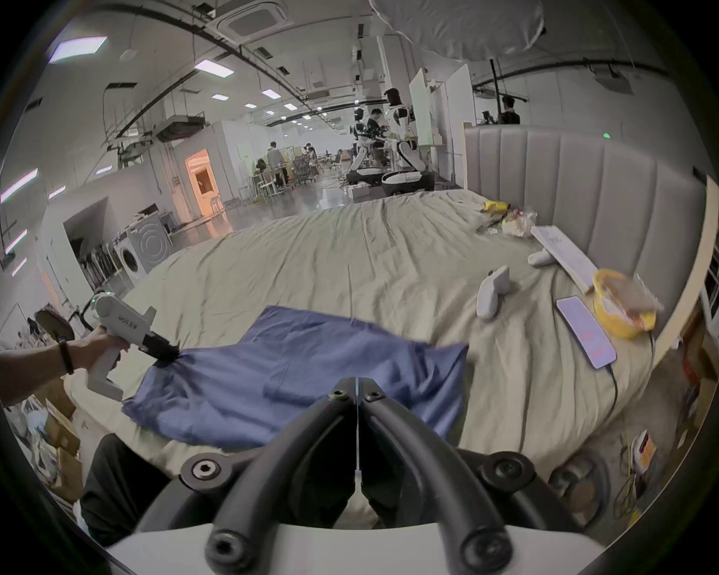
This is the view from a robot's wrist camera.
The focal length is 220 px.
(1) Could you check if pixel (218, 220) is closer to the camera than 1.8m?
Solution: No
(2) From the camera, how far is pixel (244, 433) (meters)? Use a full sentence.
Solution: The depth of pixel (244, 433) is 0.216m.
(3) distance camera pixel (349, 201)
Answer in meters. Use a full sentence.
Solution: Pixel (349, 201) sits 3.304m from the camera.
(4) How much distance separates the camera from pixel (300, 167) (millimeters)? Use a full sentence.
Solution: The distance from the camera to pixel (300, 167) is 5665mm.
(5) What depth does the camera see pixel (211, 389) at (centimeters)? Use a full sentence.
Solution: The camera sees pixel (211, 389) at a depth of 27.4cm.
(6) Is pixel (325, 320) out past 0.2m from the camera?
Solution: Yes
